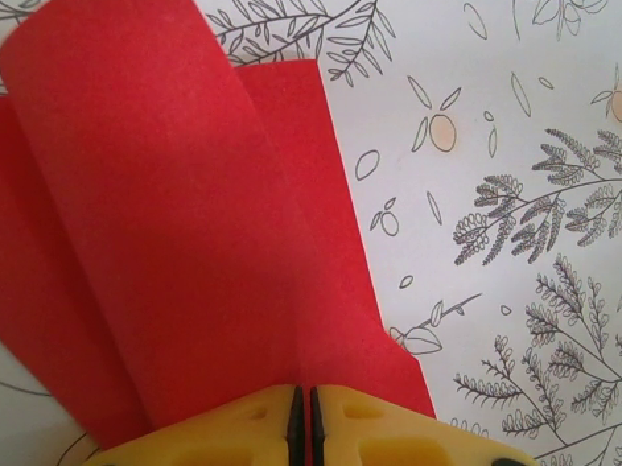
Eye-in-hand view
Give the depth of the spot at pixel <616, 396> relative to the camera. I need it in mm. 163
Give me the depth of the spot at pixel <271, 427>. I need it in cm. 7.4
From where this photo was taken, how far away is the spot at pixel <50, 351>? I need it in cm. 7.4
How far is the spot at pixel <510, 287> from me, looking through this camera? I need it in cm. 13.6
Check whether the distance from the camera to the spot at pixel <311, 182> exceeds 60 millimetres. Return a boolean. true
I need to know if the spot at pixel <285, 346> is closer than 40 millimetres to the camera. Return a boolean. false
